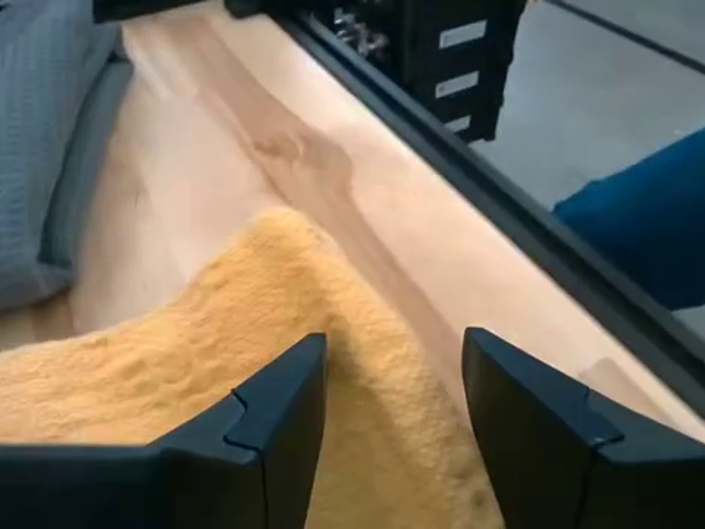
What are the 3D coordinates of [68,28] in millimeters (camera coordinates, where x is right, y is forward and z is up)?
(-114, 191, 94)

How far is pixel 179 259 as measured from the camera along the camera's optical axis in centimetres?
15.7

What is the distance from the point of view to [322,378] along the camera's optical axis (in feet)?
0.298

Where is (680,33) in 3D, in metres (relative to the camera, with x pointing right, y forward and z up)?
(1.375, 1.963, 0.970)

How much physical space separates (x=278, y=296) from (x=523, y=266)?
8.0cm

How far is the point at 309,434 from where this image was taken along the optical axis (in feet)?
0.261

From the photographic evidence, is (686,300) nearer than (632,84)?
Yes

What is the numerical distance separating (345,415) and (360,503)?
0.019 meters

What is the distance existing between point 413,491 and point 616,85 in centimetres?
198.8

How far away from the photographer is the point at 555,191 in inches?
52.95

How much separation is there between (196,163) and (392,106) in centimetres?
9.3

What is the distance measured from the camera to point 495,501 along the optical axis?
0.098 m

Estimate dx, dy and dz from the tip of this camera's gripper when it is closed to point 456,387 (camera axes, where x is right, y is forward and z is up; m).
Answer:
(0.016, 0.016, -0.012)

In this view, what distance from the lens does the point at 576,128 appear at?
154.4cm

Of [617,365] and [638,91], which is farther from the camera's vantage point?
[638,91]

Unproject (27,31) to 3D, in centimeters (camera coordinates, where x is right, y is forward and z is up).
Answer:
(-12.7, 18.6, 9.1)

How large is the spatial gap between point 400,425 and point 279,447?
0.048 m

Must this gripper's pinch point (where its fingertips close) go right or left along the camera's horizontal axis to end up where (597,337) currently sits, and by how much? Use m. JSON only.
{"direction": "right", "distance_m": 0.058}

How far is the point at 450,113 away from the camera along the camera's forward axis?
45.4 centimetres

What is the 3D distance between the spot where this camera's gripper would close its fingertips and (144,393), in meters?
0.063

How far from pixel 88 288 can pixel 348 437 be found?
98 mm

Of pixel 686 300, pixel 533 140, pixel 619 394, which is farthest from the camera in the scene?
pixel 533 140

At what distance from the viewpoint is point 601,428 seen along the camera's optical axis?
62 mm

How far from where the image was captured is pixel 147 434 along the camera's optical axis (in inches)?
4.35

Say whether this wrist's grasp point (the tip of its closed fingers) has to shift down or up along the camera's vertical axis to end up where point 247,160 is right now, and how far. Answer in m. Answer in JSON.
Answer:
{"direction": "up", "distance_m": 0.061}

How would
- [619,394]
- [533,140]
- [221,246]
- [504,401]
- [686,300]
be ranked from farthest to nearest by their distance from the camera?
[533,140]
[686,300]
[221,246]
[619,394]
[504,401]

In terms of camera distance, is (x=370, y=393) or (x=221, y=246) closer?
(x=370, y=393)
